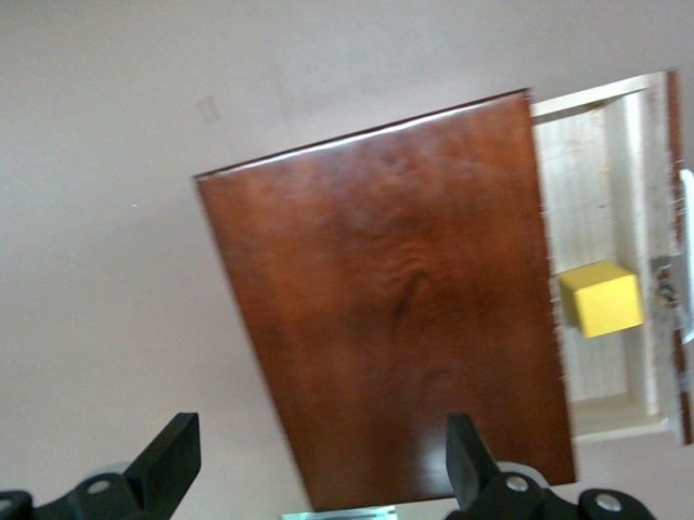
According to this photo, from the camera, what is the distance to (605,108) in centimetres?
41.4

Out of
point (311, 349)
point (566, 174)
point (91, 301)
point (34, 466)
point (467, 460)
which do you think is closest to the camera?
point (467, 460)

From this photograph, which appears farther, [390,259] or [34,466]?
[34,466]

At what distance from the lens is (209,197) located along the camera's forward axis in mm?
329

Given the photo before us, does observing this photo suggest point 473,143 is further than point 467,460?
Yes

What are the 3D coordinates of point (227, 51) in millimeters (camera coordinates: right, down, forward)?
(-145, -251, 490)

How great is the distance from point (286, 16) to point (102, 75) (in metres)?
0.24

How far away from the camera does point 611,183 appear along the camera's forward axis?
43.6 centimetres

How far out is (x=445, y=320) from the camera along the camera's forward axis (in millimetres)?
340

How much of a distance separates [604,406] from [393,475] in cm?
28.1

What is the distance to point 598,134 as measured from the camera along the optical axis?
43.9 centimetres

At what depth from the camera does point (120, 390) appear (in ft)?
2.15

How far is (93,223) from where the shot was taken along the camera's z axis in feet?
1.89

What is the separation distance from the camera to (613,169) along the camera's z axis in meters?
0.42

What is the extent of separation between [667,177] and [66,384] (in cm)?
82.1

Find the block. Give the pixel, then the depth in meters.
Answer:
[600,299], 0.366 meters

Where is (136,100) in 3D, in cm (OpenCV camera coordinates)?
(-26.7, -20.5, 51.9)

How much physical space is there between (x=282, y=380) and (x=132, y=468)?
0.856ft
